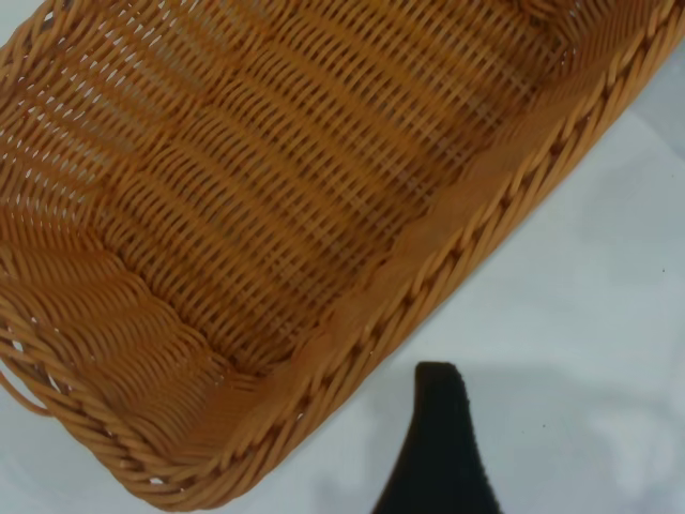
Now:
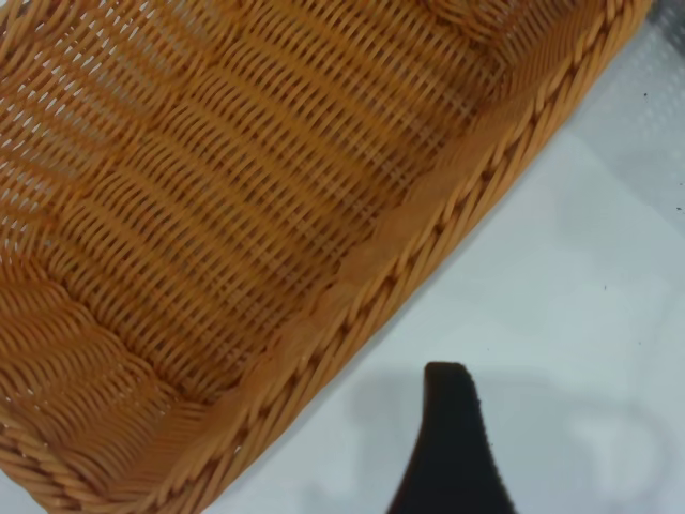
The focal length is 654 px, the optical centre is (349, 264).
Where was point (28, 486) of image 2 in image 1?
[93, 447]
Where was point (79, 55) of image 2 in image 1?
[141, 26]
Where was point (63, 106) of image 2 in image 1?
[123, 78]
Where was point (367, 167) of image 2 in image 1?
[423, 144]
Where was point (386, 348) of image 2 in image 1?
[437, 327]
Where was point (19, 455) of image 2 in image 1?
[84, 417]
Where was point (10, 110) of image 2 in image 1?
[72, 80]
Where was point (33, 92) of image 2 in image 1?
[95, 63]
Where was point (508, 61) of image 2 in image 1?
[570, 38]
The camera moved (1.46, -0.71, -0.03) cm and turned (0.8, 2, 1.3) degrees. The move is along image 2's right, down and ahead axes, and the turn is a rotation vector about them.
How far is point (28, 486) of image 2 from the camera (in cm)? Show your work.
Match in image 1: (93, 447)
Lens distortion: small
Corrected for the turn = (93, 447) rotated by (-0.8, -2, -1.3) degrees = (70, 466)
Disparity in x = 70 − 28 = 42 px
Pixels from centre = 70 − 349 = -279 px
Depth = (focal length × move right − pixels from centre × move ahead) / disparity = (654 × 1.46 − (-279) × (-0.03)) / 42 = (954.84 − 8.37) / 42 = 946.47 / 42 = 22.5 cm
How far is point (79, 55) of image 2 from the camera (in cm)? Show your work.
Match in image 1: (141, 26)
Lens distortion: small
Corrected for the turn = (141, 26) rotated by (-0.8, -2, -1.3) degrees = (111, 39)
Disparity in x = 111 − 79 = 32 px
Pixels from centre = 111 − 349 = -238 px
Depth = (focal length × move right − pixels from centre × move ahead) / disparity = (654 × 1.46 − (-238) × (-0.03)) / 32 = (954.84 − 7.14) / 32 = 947.7 / 32 = 29.6 cm
